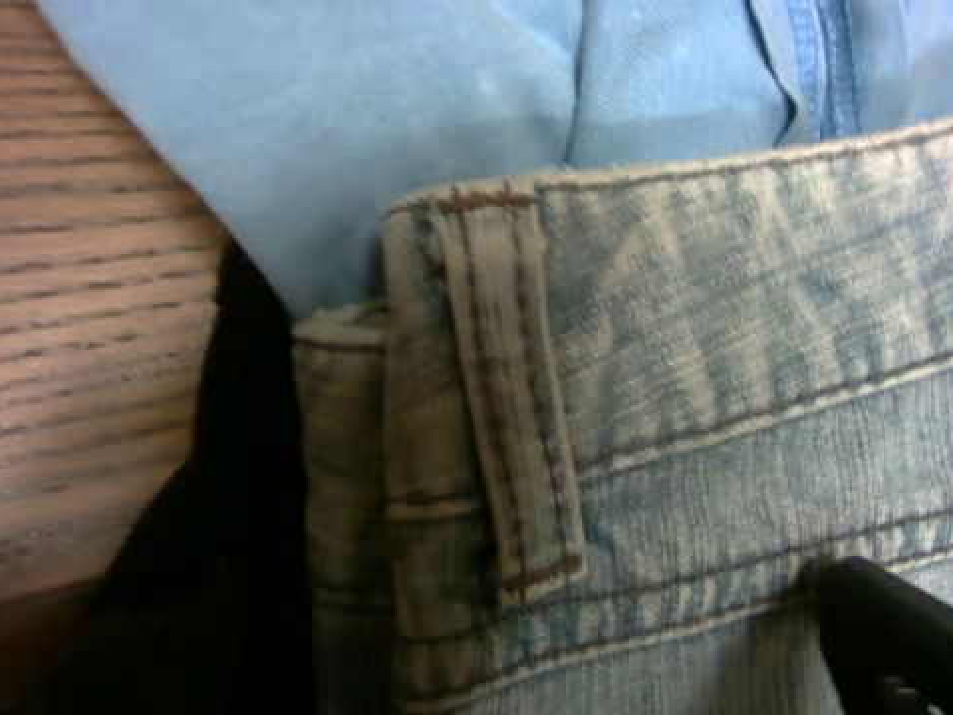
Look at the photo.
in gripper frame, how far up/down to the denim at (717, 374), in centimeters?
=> You'd move 2.8 cm up.
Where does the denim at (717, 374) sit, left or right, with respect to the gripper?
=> Right for the denim at (717, 374).
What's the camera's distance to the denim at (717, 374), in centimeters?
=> The depth is 9.6 cm.
